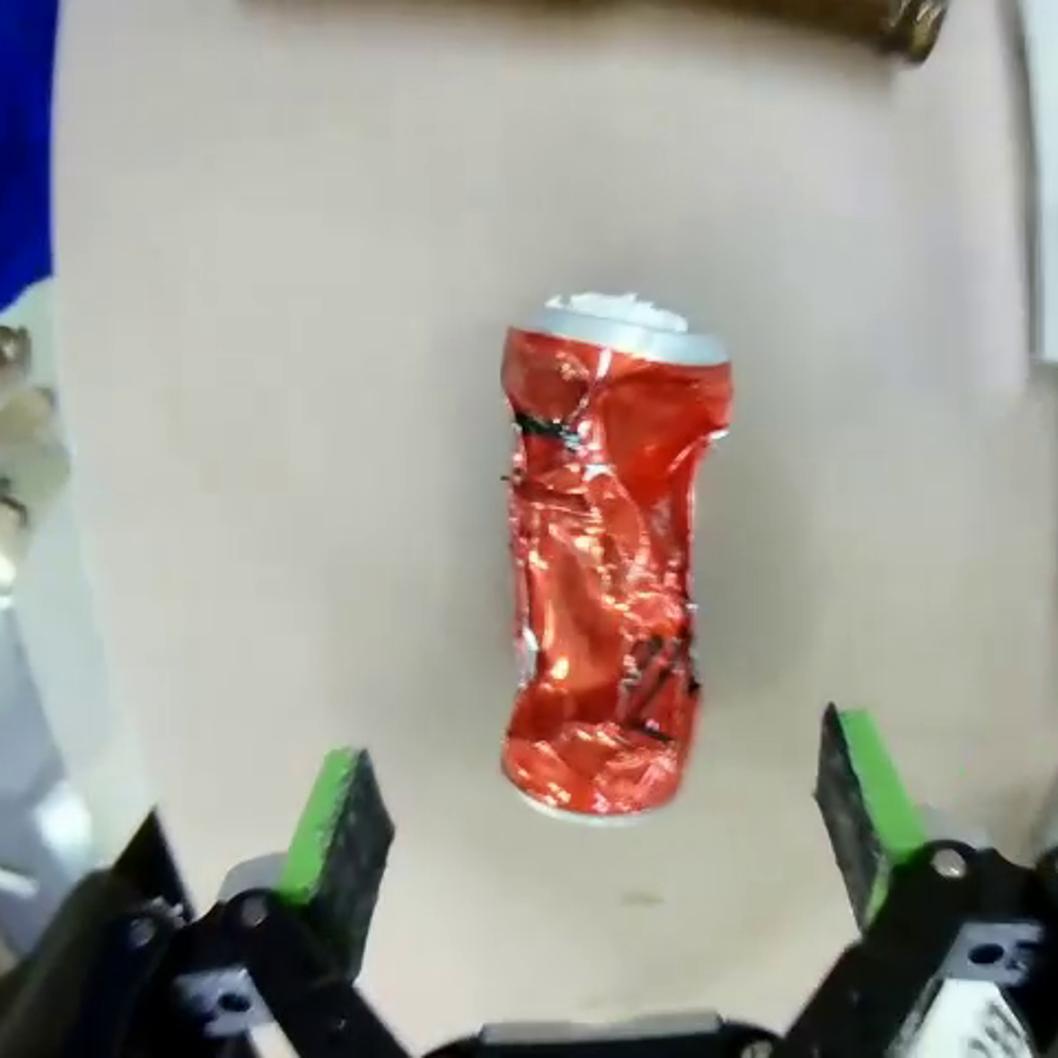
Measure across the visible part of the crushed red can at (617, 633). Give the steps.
Actual size ≈ 12.5 cm
Endpoints: (617, 298), (617, 816)
Apparent size = 816 - 298 = 518 px
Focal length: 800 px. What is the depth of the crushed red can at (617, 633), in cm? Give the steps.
Distance = focal length · actual size / apparent size = 800 · 12.5 / 518 = 19.3 cm
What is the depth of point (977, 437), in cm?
20.3
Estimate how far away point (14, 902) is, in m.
1.67
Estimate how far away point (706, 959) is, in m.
0.27
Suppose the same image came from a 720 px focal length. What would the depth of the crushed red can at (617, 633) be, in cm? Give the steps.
Distance = focal length · actual size / apparent size = 720 · 12.5 / 518 = 17.4 cm
